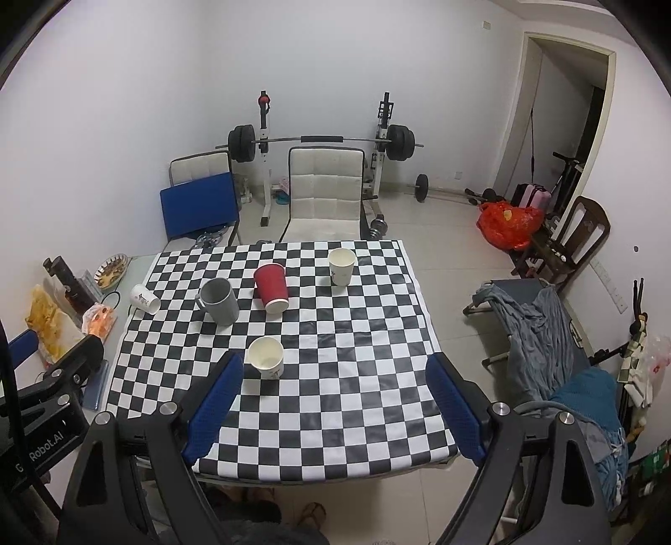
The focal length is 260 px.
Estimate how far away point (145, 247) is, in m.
1.089
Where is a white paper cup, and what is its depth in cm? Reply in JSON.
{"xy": [341, 260], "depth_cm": 68.7}
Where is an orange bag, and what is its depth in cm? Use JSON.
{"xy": [506, 226], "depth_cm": 189.2}
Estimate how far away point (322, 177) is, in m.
1.319
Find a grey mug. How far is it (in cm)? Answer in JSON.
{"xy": [215, 290], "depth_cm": 61.3}
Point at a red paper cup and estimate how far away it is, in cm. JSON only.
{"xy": [269, 277], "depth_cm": 64.7}
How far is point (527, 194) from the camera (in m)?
2.107
